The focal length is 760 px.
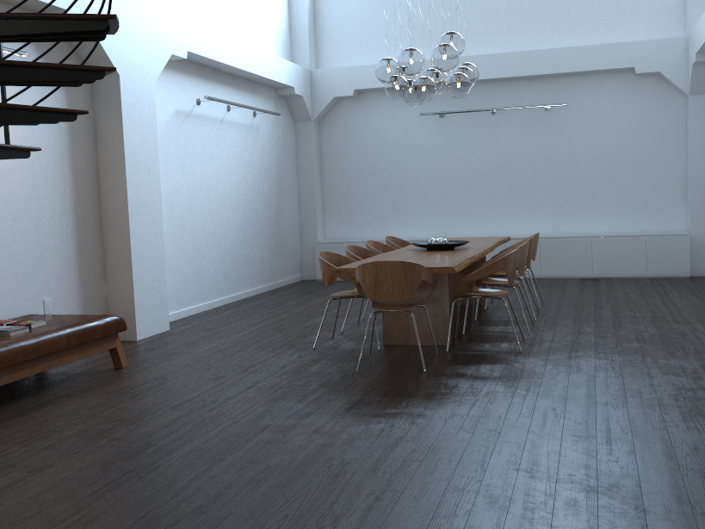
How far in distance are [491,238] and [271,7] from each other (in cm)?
511

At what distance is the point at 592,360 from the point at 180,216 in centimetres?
510

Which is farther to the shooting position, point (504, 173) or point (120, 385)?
point (504, 173)

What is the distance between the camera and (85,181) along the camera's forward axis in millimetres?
7254

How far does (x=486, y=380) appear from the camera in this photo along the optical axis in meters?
5.30

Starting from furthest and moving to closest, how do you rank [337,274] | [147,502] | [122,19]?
[122,19] > [337,274] > [147,502]

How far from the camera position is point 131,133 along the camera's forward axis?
7.45 metres

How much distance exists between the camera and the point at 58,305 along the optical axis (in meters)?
6.88

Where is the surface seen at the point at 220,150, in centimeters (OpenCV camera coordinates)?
(-169, -147, 986)

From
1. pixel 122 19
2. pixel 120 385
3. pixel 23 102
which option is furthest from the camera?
pixel 122 19

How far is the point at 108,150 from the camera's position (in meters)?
7.39

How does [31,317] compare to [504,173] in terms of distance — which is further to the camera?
[504,173]

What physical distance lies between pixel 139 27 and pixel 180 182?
74.7 inches

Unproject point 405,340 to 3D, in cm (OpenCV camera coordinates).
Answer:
(46, 67, 668)

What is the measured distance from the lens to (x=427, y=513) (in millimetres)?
3135

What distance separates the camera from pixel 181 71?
8.94 metres

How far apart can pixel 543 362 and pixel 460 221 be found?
634cm

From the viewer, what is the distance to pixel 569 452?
376 centimetres

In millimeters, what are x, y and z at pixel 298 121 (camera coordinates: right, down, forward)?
(-867, -2298, 12256)

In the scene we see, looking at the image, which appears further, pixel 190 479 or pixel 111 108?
pixel 111 108

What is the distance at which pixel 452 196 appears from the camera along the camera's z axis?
12.0 metres

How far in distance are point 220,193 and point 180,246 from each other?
1.23 meters

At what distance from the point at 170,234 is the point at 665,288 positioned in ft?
20.2
